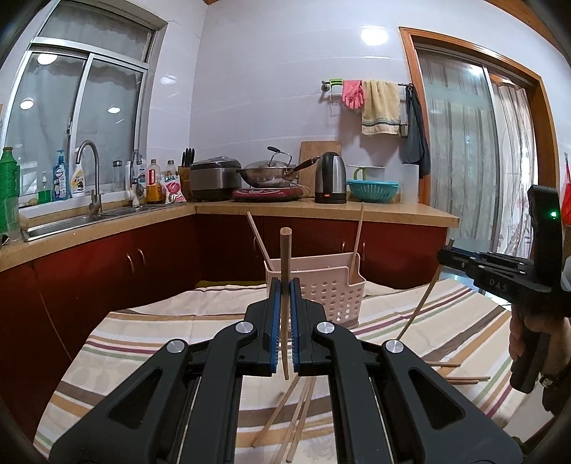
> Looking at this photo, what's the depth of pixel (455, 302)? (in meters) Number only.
0.428
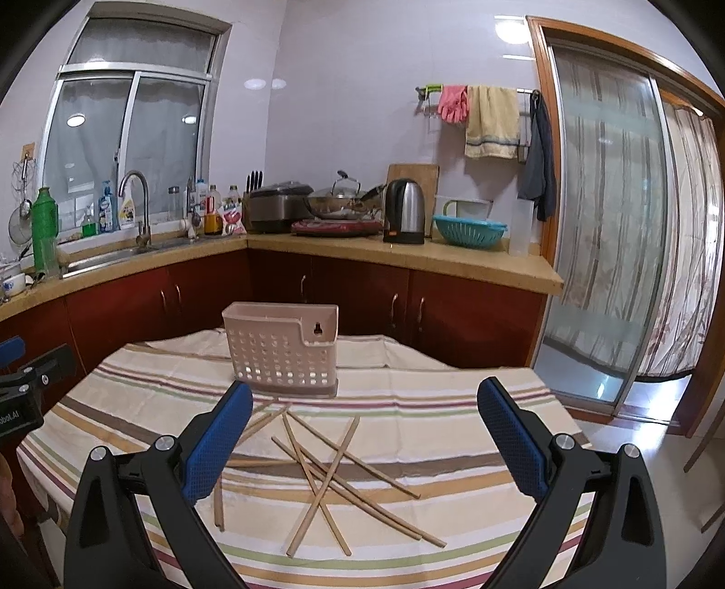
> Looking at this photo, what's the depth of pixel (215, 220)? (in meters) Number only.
1.259
